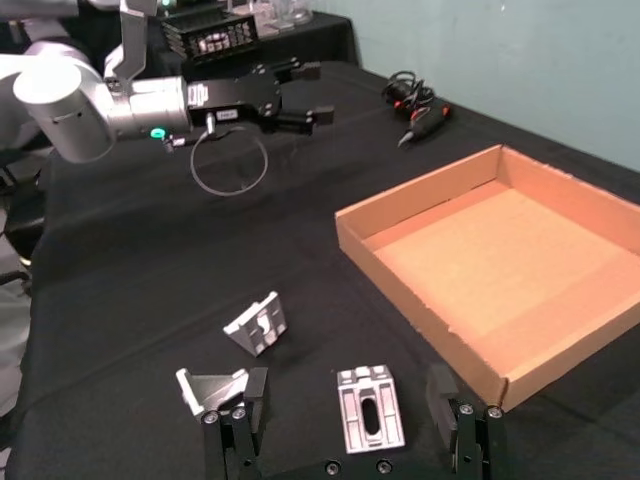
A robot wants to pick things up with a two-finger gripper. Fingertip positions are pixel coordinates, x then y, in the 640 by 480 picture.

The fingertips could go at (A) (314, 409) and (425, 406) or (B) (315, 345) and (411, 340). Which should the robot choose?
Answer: A

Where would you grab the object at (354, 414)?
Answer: [[324, 412], [411, 399]]

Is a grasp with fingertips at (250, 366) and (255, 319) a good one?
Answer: Yes

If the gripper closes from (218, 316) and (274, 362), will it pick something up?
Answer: No

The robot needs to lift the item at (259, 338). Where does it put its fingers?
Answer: [[223, 371], [306, 302]]

